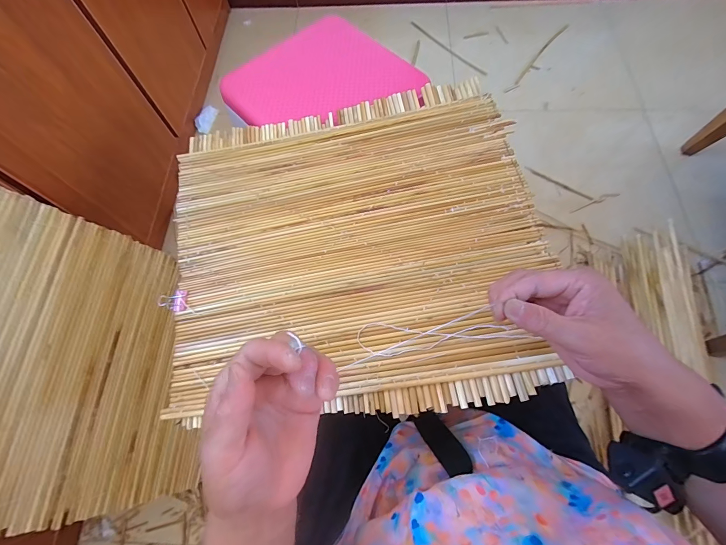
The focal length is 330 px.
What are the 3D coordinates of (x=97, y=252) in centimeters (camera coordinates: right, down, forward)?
(-46.0, -3.5, 57.2)

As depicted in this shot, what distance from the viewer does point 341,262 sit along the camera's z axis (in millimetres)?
389

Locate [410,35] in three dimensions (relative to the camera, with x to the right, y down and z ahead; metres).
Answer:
(0.173, -0.856, 1.194)

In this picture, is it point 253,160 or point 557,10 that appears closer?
point 253,160

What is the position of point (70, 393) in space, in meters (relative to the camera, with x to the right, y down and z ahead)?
(-0.457, 0.188, 0.516)

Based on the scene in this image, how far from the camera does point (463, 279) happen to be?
35.9 centimetres

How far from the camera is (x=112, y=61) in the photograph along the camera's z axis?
70.9 centimetres

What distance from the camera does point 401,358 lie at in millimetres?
336

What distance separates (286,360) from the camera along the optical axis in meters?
0.19

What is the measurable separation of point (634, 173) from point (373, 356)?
120.9 cm

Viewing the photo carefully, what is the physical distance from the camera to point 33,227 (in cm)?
50.6

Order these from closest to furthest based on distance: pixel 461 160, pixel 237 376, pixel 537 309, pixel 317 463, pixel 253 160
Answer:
1. pixel 237 376
2. pixel 537 309
3. pixel 461 160
4. pixel 253 160
5. pixel 317 463

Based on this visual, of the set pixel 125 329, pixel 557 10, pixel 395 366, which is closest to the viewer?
pixel 395 366

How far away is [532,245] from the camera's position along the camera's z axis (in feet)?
1.18

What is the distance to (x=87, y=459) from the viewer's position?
0.52 m

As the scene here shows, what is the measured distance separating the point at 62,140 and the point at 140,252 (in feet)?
0.79

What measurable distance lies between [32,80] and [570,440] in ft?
3.17

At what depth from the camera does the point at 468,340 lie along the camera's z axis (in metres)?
0.33

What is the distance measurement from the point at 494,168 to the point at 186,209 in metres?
0.40

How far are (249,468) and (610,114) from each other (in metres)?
1.43

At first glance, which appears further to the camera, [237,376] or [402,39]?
[402,39]

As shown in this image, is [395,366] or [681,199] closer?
[395,366]

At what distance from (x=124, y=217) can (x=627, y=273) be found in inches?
47.19
